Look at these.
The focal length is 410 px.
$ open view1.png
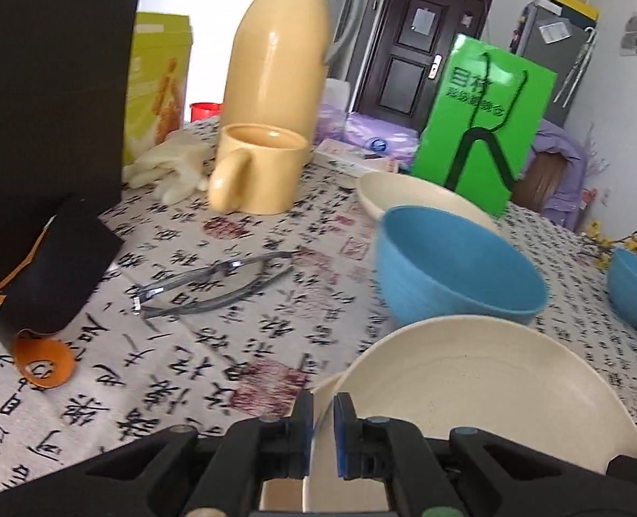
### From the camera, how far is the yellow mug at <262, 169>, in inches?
16.2

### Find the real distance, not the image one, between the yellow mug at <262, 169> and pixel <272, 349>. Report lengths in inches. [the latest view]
8.3

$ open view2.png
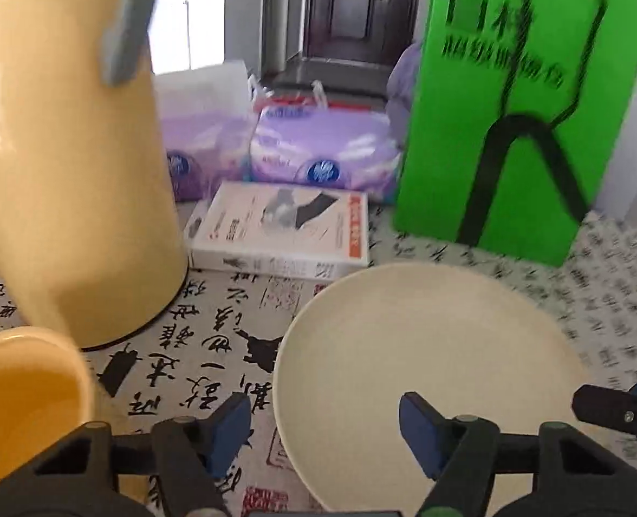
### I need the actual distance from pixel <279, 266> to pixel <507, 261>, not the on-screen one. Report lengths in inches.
8.3

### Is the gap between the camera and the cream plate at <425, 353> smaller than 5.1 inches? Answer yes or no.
No.

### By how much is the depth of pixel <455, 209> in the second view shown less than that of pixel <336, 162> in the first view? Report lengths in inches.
11.3

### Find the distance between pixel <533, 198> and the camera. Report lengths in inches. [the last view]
12.5

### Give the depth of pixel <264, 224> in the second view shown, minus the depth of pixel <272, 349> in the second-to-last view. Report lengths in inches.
2.0

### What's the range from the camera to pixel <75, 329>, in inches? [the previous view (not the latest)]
9.5

